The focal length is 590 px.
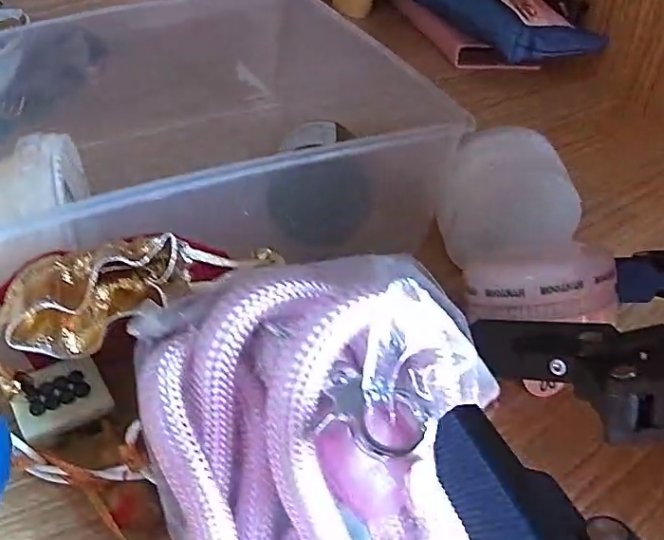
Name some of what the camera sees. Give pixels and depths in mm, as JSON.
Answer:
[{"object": "dark bottle", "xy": [311, 192], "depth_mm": 200}]

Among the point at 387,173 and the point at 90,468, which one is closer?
the point at 90,468

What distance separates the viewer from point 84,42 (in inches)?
10.44

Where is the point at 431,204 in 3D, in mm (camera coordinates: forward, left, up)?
(244, -42, 27)

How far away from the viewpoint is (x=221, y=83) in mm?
324

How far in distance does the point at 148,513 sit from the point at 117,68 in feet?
0.765

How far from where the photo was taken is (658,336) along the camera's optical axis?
0.479 ft

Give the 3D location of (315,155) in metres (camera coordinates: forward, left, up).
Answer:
(0.189, 0.005, 0.037)

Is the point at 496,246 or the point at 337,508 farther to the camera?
the point at 496,246

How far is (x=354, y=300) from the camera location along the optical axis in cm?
13.1

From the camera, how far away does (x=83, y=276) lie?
0.144m

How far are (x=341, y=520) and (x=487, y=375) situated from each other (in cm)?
4.9

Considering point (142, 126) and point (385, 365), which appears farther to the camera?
point (142, 126)

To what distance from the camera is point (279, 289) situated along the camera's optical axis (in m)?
0.137

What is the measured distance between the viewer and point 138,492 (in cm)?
15.6

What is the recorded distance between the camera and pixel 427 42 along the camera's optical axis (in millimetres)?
438

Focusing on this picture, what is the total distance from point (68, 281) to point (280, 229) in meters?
0.084

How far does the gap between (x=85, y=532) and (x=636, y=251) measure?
0.295 metres
